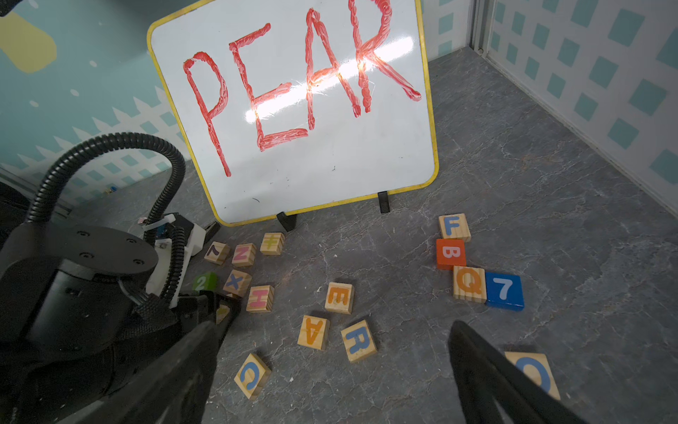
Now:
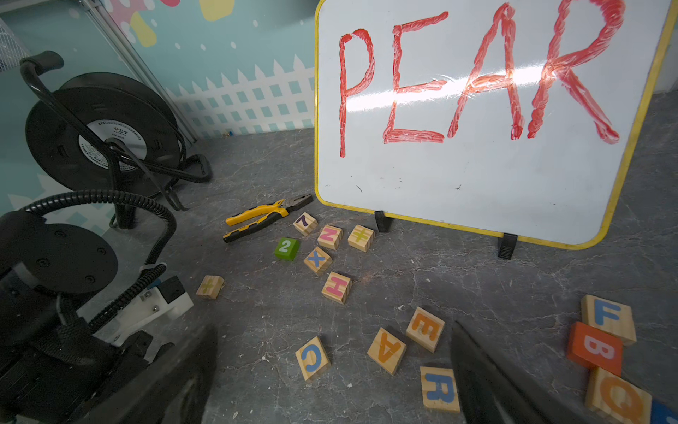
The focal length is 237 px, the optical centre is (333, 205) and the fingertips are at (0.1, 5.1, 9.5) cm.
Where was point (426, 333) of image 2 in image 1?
[340, 301]
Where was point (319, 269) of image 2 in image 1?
[239, 290]
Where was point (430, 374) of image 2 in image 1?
[349, 333]
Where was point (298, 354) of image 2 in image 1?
[237, 379]
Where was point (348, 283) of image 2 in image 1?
[269, 290]
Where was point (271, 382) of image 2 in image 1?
[219, 420]
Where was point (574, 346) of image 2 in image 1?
[438, 258]
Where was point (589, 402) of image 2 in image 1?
[454, 294]
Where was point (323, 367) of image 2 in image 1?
[263, 377]
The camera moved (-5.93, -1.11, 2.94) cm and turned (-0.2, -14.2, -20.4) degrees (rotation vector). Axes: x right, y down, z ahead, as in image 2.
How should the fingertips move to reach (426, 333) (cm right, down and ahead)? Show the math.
In image 1: (340, 301)
Lens distortion: small
With the camera's turn undone = (340, 301) rotated by (0.2, 14.2, 20.4) degrees = (364, 309)
Shift in x = 364 - 426 = -62 px
Pixels from centre = 364 - 333 = 31 px
Depth = (focal length · move right - pixels from centre · move ahead) / shift = (237 · (-5.93) - 31 · 2.94) / (-62) = (-1405.41 - 91.14) / (-62) = -1496.55 / (-62) = 24.1 cm
Right of the camera ≈ 9.5 cm
Down from the camera ≈ 12.1 cm
From the fingertips = (right, down, depth) - fingertips = (9.5, 12.1, 24.1) - (0.1, 5.1, 9.5) = (9.4, 7.0, 14.6) cm
Between the fingers? no
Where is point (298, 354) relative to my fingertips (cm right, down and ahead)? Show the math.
In image 1: (237, 379)
Lens distortion: small, but non-square pixels can throw off triangulation
Depth ≈ 27.1 cm
Right of the camera ≈ -4.0 cm
Down from the camera ≈ 15.9 cm
From the fingertips = (right, down, depth) - fingertips = (-4.0, 15.9, 27.1) - (0.1, 5.1, 9.5) = (-4.1, 10.8, 17.6) cm
Between the fingers? no
